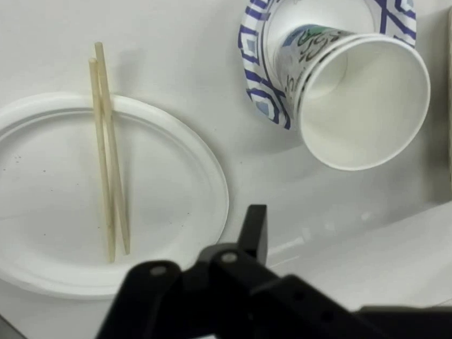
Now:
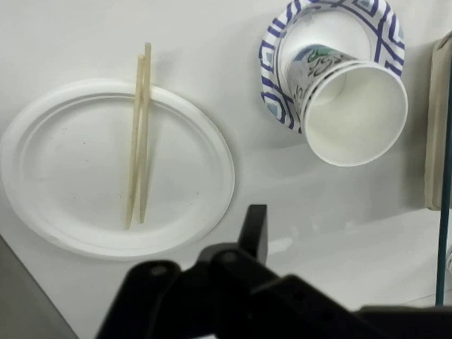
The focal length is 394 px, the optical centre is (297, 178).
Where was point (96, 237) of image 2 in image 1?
[76, 276]
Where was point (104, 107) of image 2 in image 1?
[61, 127]
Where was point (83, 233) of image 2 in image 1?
[61, 273]
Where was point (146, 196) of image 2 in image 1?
[128, 224]
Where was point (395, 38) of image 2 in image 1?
[404, 6]
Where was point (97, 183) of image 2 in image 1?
[67, 215]
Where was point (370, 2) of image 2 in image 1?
out of view
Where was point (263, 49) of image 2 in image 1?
[243, 35]
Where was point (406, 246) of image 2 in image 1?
[432, 245]
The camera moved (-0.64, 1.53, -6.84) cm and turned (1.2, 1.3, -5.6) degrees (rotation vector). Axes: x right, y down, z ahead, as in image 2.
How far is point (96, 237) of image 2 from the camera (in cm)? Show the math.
In image 1: (76, 276)
Lens distortion: small
With the camera's turn undone = (76, 276) rotated by (-1.2, -1.3, 5.6) degrees = (54, 263)
Parallax in x = 54 − 96 = -42 px
Pixels from centre = 54 − 297 = -243 px
Depth = (focal length × move right − pixels from centre × move ahead) ÷ parallax = (394 × (-0.64) − (-243) × (-6.84)) ÷ (-42) = (-252.16 − 1662.12) ÷ (-42) = -1914.28 ÷ (-42) = 45.6 cm
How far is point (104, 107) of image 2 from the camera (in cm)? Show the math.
In image 1: (61, 127)
Lens distortion: small
With the camera's turn undone = (61, 127) rotated by (-1.2, -1.3, 5.6) degrees = (55, 111)
Parallax in x = 55 − 104 = -49 px
Pixels from centre = 55 − 297 = -242 px
Depth = (focal length × move right − pixels from centre × move ahead) ÷ parallax = (394 × (-0.64) − (-242) × (-6.84)) ÷ (-49) = (-252.16 − 1655.28) ÷ (-49) = -1907.44 ÷ (-49) = 38.9 cm
